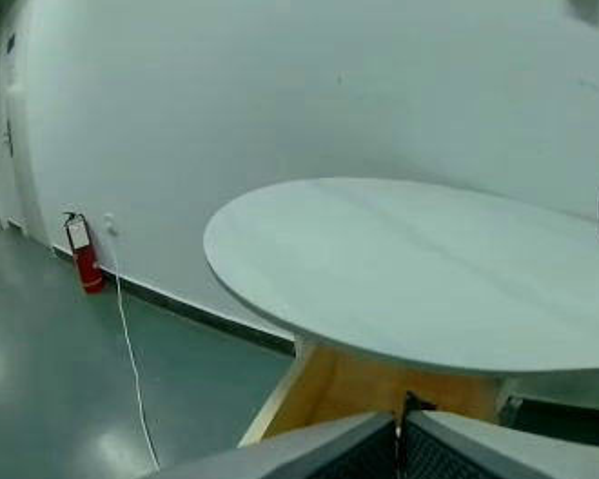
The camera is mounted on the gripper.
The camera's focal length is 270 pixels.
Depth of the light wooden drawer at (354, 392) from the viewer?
35.2 cm
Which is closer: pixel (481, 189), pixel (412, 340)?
pixel (412, 340)
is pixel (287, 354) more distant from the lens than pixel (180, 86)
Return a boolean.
true
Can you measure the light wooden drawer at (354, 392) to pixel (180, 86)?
102.5 cm
